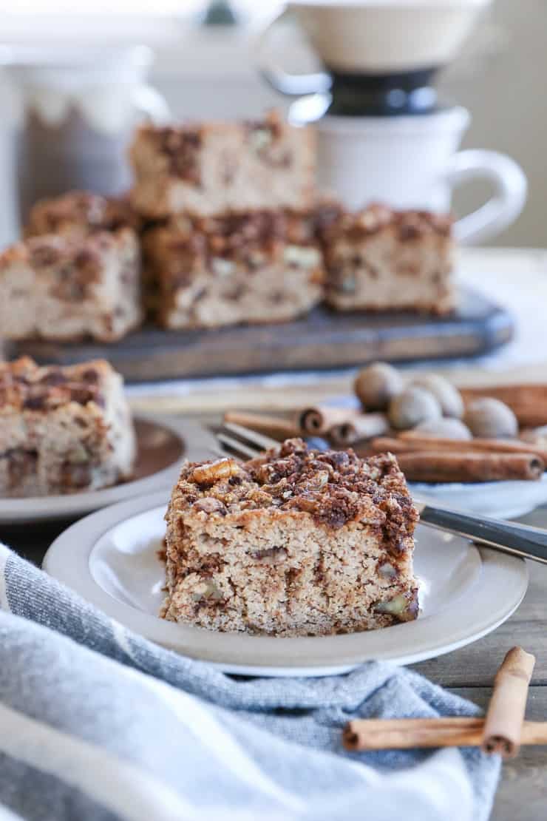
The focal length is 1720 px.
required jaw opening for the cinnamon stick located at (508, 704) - 1.0 cm
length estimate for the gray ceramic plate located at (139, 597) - 14.1 cm
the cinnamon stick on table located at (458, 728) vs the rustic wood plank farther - The rustic wood plank
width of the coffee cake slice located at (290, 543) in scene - 7.3 cm
